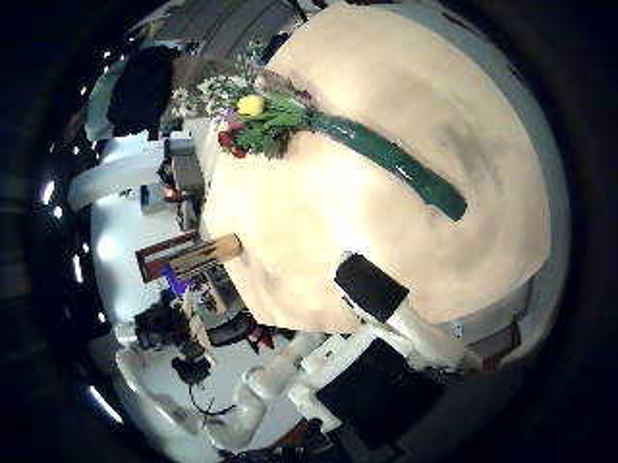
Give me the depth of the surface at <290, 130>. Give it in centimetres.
30.3 centimetres

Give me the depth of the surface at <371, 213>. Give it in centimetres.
24.9 centimetres

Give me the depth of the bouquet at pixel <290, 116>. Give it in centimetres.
20.9 centimetres

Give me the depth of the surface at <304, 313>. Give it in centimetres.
45.4 centimetres

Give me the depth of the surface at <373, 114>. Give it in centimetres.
19.3 centimetres

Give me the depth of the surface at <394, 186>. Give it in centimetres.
21.2 centimetres

